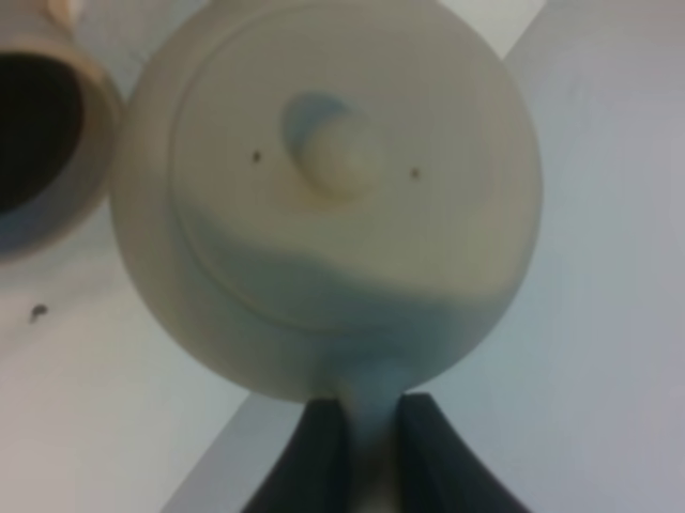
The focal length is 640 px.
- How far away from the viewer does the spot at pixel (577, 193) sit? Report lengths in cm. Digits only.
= 39.0
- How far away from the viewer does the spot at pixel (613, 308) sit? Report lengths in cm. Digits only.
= 37.7
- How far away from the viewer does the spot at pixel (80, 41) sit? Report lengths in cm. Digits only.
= 17.0
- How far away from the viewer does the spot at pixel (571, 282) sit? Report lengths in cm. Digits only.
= 38.6
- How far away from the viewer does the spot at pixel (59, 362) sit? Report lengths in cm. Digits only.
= 25.0
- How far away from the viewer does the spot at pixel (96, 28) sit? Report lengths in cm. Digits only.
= 17.1
